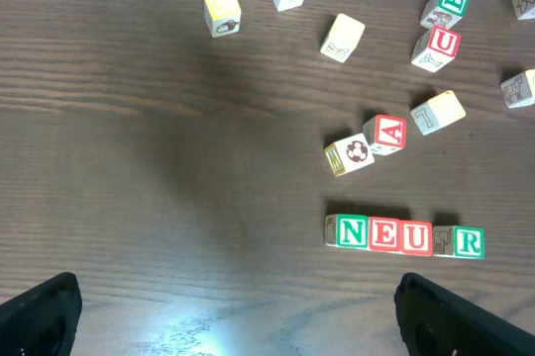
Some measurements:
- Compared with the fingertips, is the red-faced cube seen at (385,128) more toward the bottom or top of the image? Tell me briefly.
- The red-faced cube seen at (385,128) is nearer the top of the image than the fingertips.
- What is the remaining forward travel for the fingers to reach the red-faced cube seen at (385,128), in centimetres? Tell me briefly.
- 22.5 cm or so.
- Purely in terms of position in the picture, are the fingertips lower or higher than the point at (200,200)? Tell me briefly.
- In the picture, the fingertips appear lower than the point at (200,200).
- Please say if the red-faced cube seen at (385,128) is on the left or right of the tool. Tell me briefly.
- right
